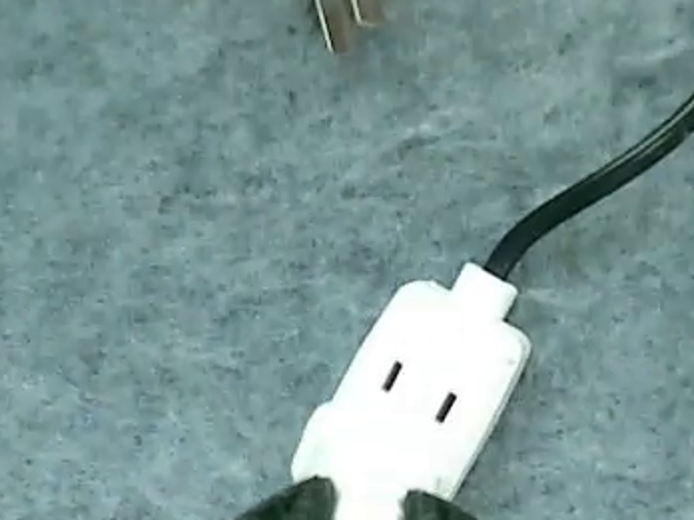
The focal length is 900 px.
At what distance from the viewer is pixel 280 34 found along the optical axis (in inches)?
7.72

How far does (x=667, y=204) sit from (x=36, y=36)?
0.143 m

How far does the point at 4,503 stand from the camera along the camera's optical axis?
0.725ft

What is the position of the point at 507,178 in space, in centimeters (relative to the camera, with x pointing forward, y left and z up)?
(18.2, -3.2, 1.7)

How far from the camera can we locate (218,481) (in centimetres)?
20.3

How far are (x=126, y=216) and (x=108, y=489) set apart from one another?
64 millimetres

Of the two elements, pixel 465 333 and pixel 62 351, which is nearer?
pixel 465 333

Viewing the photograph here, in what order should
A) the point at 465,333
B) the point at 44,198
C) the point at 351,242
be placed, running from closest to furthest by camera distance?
1. the point at 465,333
2. the point at 351,242
3. the point at 44,198

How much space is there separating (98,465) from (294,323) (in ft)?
0.197

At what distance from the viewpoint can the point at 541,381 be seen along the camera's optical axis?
18.0 centimetres

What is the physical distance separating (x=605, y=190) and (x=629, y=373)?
0.038 metres

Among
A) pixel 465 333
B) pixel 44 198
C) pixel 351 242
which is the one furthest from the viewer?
pixel 44 198

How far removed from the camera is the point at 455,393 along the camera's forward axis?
0.548 ft

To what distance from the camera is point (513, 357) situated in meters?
0.165

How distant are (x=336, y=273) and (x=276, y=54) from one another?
48 millimetres

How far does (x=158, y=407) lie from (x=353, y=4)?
99 millimetres

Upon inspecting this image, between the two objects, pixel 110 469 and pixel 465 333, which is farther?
pixel 110 469

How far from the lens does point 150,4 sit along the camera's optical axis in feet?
0.673

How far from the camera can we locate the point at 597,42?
0.577ft

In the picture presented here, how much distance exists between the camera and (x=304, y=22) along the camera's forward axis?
195 millimetres

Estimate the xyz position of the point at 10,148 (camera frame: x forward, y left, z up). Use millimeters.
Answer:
(217, 76, 25)

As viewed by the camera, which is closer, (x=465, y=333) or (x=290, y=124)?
(x=465, y=333)

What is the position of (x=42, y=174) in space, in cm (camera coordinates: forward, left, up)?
(21.5, 6.9, 1.9)
